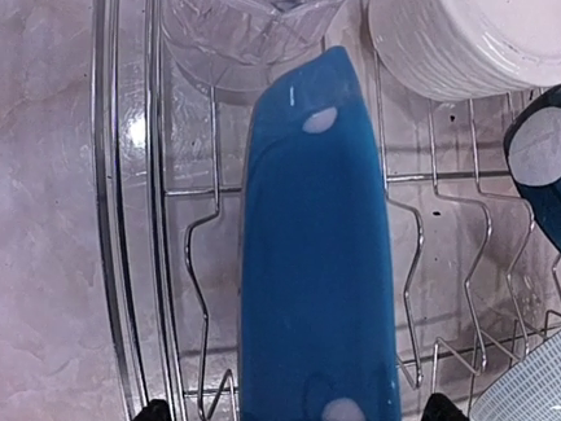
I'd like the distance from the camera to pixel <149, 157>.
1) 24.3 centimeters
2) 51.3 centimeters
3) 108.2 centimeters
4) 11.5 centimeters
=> 1
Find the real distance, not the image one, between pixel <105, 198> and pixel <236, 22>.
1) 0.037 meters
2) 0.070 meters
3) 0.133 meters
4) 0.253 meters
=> 3
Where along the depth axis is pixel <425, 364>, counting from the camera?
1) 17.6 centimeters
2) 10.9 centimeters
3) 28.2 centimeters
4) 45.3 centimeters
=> 3
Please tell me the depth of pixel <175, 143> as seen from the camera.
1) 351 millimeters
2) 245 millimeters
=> 2
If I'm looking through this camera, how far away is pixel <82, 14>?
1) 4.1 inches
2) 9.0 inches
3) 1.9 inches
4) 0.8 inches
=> 2
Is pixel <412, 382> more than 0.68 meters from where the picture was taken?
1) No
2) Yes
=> 1
